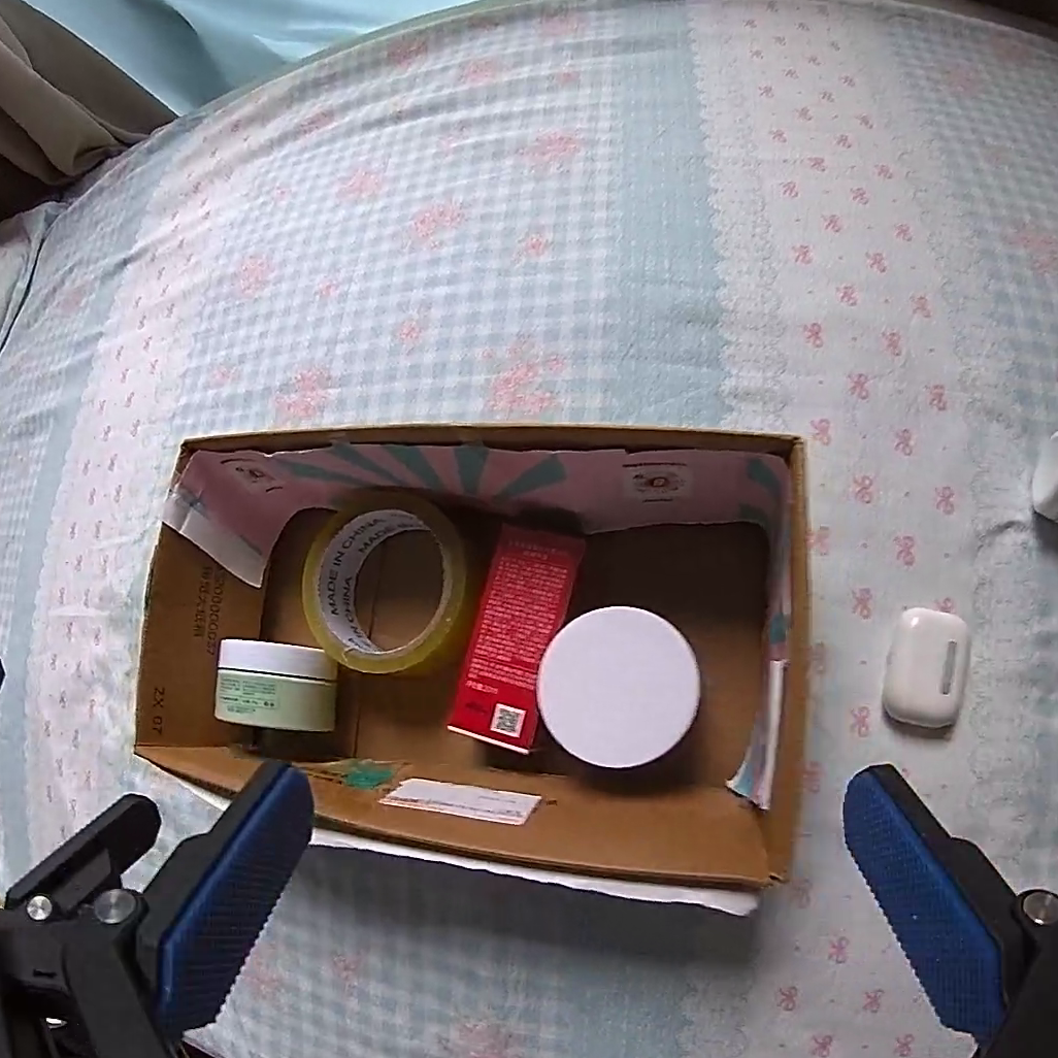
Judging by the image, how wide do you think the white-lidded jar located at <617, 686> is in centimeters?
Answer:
about 6.0 cm
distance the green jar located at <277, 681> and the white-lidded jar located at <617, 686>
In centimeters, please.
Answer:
about 15.2 cm
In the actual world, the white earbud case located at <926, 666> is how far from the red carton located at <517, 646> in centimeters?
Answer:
about 19.2 cm
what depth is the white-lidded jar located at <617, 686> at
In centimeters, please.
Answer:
about 22.9 cm
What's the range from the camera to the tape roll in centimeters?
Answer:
about 29.3 cm
